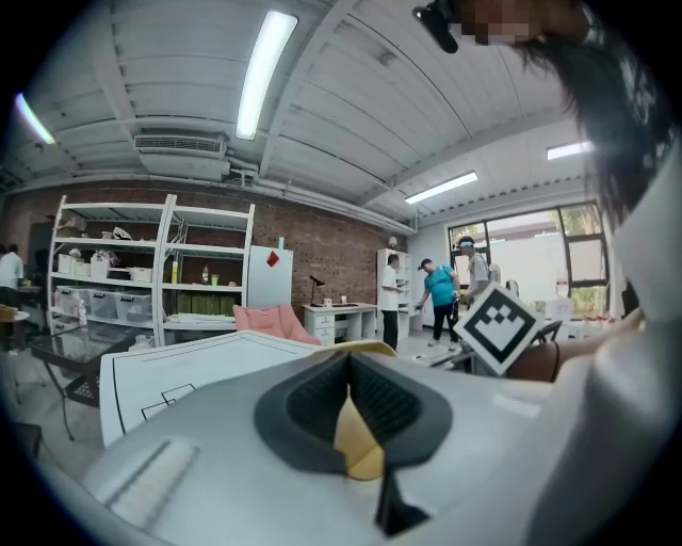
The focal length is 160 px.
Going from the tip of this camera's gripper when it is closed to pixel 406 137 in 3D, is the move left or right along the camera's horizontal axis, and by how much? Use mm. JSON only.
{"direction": "right", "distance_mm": 784}

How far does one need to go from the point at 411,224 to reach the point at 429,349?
3.291 m

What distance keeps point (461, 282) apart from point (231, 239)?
193.98 inches

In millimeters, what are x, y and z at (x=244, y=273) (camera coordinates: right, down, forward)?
(-1135, -2, 1646)

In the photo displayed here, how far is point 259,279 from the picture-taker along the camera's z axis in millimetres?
1777

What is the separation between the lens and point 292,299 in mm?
2638

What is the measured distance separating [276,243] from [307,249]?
55.8cm

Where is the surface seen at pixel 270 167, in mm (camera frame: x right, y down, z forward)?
(-1211, -1718, 2192)

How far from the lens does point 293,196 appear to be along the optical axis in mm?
2429

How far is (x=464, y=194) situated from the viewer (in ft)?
9.112

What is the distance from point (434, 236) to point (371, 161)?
2.838 metres

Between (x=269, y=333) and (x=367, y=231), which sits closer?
(x=269, y=333)

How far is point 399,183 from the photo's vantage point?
94.87 inches

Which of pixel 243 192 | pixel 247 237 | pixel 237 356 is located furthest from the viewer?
pixel 243 192

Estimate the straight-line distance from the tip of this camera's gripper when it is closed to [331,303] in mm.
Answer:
2993

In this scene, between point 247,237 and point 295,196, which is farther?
point 295,196

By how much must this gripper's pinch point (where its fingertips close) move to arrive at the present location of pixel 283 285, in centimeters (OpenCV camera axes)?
(-77.4, 9.2, 183.4)

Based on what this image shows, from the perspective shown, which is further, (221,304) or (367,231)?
(367,231)

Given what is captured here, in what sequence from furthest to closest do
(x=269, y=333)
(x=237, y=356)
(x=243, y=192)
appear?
(x=243, y=192)
(x=269, y=333)
(x=237, y=356)

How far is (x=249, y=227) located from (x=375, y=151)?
1980 millimetres

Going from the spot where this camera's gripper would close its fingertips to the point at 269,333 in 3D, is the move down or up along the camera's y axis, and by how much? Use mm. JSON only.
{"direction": "down", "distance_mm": 560}

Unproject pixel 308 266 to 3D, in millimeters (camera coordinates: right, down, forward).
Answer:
(-653, -138, 2834)

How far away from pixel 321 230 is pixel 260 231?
1.113 metres

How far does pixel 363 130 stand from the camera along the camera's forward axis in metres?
1.587

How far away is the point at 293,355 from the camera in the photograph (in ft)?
2.061

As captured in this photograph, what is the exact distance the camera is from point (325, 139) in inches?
67.85

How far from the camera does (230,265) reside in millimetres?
2090
